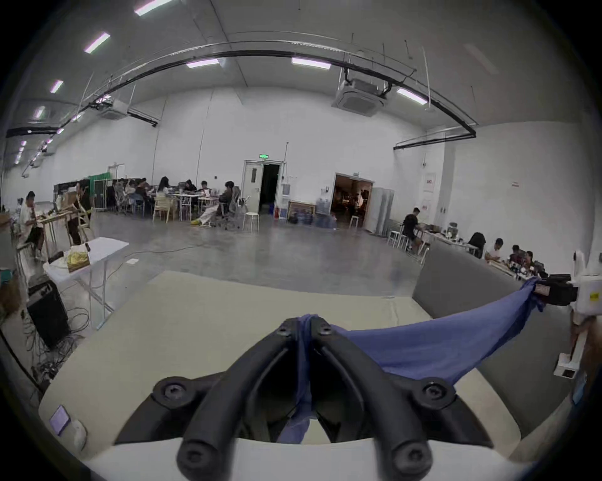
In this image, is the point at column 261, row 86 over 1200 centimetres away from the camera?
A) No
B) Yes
A

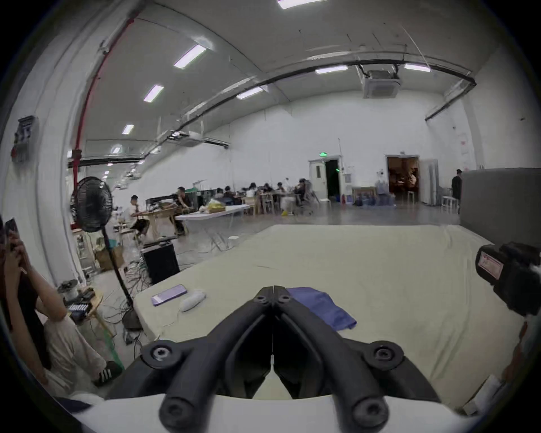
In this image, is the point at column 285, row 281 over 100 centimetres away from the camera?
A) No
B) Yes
A

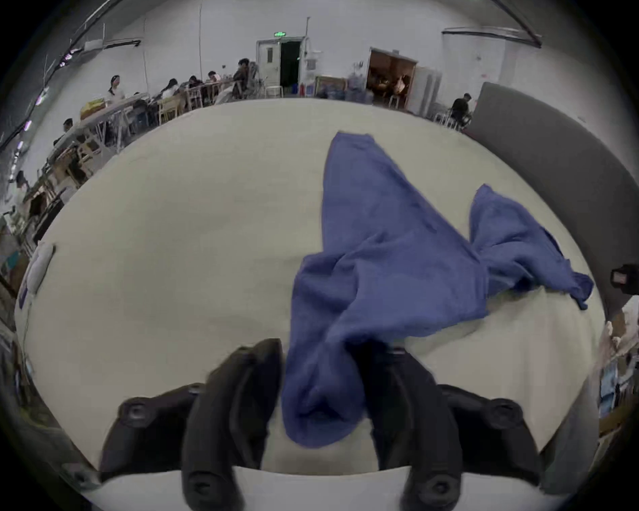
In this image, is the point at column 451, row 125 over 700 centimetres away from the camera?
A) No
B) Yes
A

